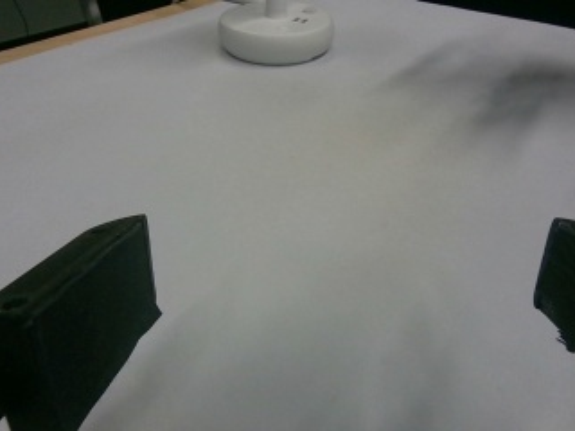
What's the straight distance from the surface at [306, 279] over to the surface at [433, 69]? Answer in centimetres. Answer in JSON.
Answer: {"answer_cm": 28.5}
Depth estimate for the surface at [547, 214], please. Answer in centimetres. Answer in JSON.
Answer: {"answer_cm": 21.9}
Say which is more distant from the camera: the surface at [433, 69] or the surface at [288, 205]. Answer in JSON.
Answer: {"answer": "surface at [433, 69]"}
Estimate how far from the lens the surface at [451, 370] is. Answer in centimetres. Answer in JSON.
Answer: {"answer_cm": 15.3}
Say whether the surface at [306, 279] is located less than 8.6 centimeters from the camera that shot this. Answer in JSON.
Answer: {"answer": false}
